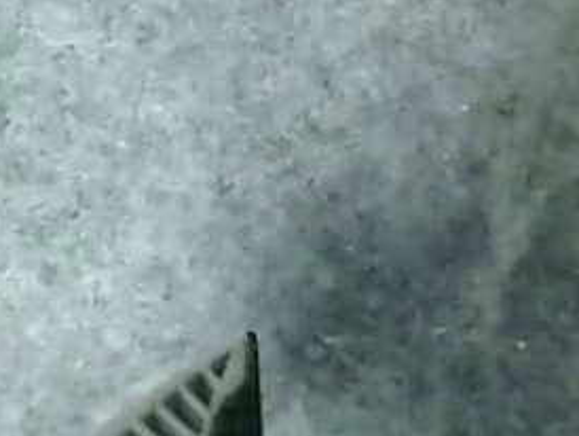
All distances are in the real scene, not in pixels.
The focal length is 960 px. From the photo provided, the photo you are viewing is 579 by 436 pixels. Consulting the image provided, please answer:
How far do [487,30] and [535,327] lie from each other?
0.135ft

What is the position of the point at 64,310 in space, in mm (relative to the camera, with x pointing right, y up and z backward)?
(-32, -13, -140)

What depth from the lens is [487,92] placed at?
0.131 m

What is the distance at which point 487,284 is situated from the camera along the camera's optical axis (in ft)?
0.426

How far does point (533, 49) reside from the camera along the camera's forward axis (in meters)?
0.130

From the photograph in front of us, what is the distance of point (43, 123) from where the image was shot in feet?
0.464

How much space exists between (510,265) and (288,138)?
3.6 centimetres

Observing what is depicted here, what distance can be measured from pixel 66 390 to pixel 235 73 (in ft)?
0.167

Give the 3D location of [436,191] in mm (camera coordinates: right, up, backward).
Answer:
(20, 4, -132)

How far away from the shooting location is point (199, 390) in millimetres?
116

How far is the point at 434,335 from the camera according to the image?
13.1cm

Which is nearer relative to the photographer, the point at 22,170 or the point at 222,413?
the point at 222,413

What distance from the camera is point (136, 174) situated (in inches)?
5.48

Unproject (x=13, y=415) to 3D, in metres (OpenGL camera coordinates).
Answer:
(-0.039, -0.028, -0.140)

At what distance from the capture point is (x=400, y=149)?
13.3 centimetres

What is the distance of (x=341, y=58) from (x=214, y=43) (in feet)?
0.061

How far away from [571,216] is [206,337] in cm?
5.3

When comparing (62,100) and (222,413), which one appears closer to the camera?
(222,413)

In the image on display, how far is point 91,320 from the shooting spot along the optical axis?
13.9 cm

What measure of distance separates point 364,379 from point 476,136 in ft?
0.121
